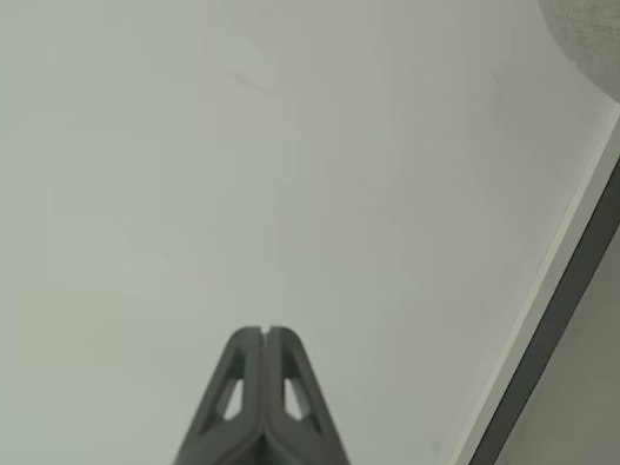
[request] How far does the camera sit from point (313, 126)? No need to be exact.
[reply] 63cm
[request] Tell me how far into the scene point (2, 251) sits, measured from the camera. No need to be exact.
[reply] 63cm
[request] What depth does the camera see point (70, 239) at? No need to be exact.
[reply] 64cm
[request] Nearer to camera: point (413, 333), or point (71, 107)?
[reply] Point (71, 107)
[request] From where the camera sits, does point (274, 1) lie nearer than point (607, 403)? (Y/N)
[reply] Y
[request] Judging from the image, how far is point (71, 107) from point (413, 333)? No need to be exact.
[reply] 48cm
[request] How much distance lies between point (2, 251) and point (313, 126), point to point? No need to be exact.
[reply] 38cm
